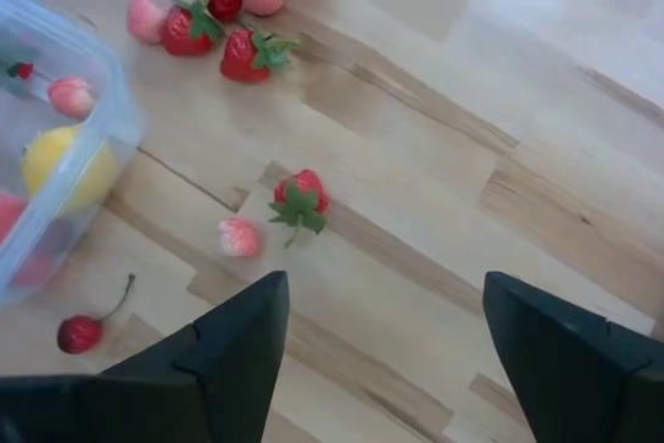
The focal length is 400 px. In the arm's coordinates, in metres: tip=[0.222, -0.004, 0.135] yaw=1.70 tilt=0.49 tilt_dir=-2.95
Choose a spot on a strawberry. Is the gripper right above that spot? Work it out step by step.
Strawberry: at (300, 204)
Going straight down, the gripper lands at: (383, 280)
Error right in the image ≈ -0.050 m
Error up in the image ≈ 0.045 m
Image right, in the arm's axes = (cos(yaw), sin(yaw)) = (cos(1.70), sin(1.70)) = (-0.129, 0.992)
Image up, in the arm's axes = (-sin(yaw), cos(yaw)) = (-0.992, -0.129)
Move = error right * image right + error up * image up = -0.050 * (-0.129, 0.992) + 0.045 * (-0.992, -0.129) = (-0.038, -0.055) m
Goal = tip + move = (0.222, -0.004) + (-0.038, -0.055) = (0.184, -0.059) m
Distance to move = sqrt((-0.038)^2 + (-0.055)^2) = 0.067 m
Lined up (within 0.02 m)? 0.067 >= 0.02, so no
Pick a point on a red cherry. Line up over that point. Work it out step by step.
Red cherry: at (81, 327)
Going straight down, the gripper lands at: (383, 280)
Error right in the image ≈ -0.179 m
Error up in the image ≈ -0.029 m
Image right, in the arm's axes = (cos(yaw), sin(yaw)) = (cos(1.70), sin(1.70)) = (-0.129, 0.992)
Image up, in the arm's axes = (-sin(yaw), cos(yaw)) = (-0.992, -0.129)
Move = error right * image right + error up * image up = -0.179 * (-0.129, 0.992) + (-0.029) * (-0.992, -0.129) = (0.052, -0.174) m
Goal = tip + move = (0.222, -0.004) + (0.052, -0.174) = (0.274, -0.178) m
Distance to move = sqrt(0.052^2 + (-0.174)^2) = 0.182 m
Lined up before the move (within 0.02 m)? 0.182 >= 0.02, so no
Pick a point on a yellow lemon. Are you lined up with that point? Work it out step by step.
Yellow lemon: at (51, 145)
Going straight down, the gripper lands at: (383, 280)
Error right in the image ≈ -0.190 m
Error up in the image ≈ 0.075 m
Image right, in the arm's axes = (cos(yaw), sin(yaw)) = (cos(1.70), sin(1.70)) = (-0.129, 0.992)
Image up, in the arm's axes = (-sin(yaw), cos(yaw)) = (-0.992, -0.129)
Move = error right * image right + error up * image up = -0.190 * (-0.129, 0.992) + 0.075 * (-0.992, -0.129) = (-0.050, -0.198) m
Goal = tip + move = (0.222, -0.004) + (-0.050, -0.198) = (0.172, -0.202) m
Distance to move = sqrt((-0.050)^2 + (-0.198)^2) = 0.204 m
Lined up (within 0.02 m)? 0.204 >= 0.02, so no
